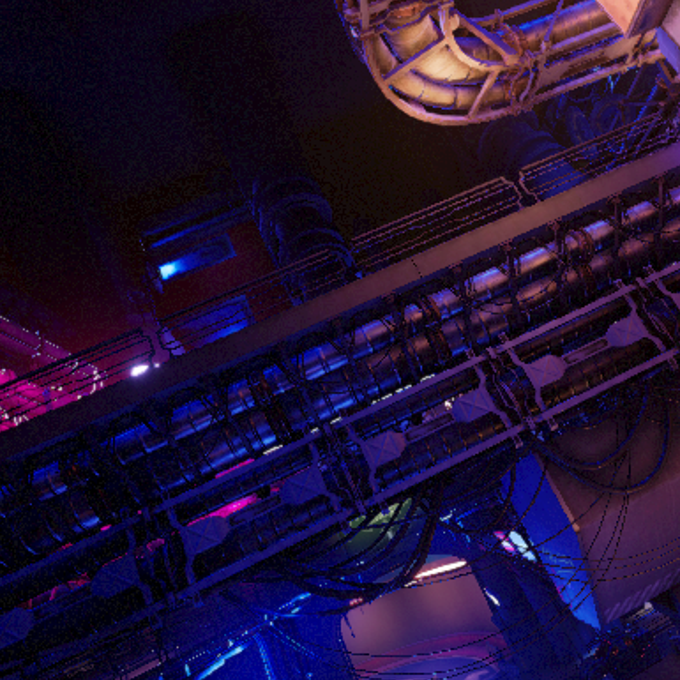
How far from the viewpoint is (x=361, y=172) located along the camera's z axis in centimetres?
7762

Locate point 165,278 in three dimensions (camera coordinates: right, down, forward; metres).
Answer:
(-20.12, -7.43, 68.84)

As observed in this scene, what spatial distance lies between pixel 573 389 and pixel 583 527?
471 cm

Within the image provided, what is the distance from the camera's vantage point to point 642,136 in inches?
985

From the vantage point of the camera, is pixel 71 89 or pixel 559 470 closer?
pixel 559 470

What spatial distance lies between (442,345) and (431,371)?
0.92 meters

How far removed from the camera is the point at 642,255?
16385 mm

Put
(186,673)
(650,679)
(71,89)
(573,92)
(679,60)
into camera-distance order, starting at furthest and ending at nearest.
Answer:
(71,89)
(573,92)
(650,679)
(186,673)
(679,60)

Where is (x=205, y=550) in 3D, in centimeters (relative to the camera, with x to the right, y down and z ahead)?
(-327, 524, 1493)

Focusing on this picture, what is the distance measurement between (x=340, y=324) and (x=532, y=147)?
4785 centimetres

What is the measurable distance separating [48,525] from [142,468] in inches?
141

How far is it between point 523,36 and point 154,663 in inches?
1683

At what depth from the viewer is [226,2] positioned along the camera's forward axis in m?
59.4

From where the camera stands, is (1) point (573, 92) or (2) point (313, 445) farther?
(1) point (573, 92)

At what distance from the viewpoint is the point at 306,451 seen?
15.8 metres

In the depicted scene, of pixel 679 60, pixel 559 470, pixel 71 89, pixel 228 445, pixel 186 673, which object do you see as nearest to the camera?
pixel 679 60

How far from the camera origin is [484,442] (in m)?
14.9

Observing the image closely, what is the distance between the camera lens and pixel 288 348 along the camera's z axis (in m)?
15.5

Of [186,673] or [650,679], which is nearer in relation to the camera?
[186,673]

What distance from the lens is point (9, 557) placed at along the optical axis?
15.8 metres

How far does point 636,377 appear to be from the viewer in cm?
1603

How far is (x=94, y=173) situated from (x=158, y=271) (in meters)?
16.5

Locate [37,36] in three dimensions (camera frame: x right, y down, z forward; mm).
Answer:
(-28951, -29639, 57068)
